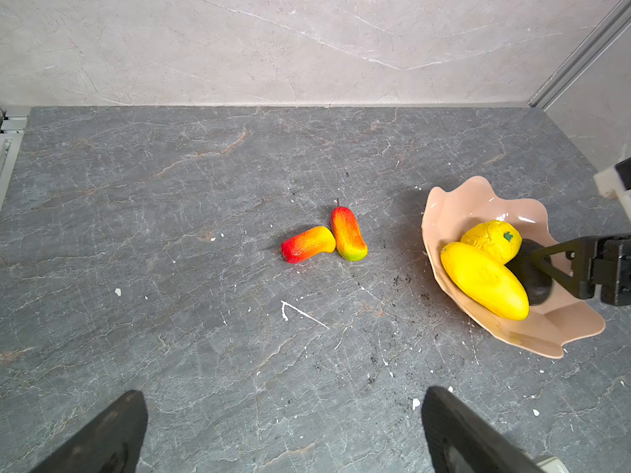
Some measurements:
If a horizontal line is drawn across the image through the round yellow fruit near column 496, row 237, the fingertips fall below it.
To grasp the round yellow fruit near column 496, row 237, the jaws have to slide right.
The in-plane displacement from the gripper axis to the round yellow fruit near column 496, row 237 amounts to 29.7 centimeters to the right and 8.2 centimeters down.
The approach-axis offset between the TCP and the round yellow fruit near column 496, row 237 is 29.8 centimeters.
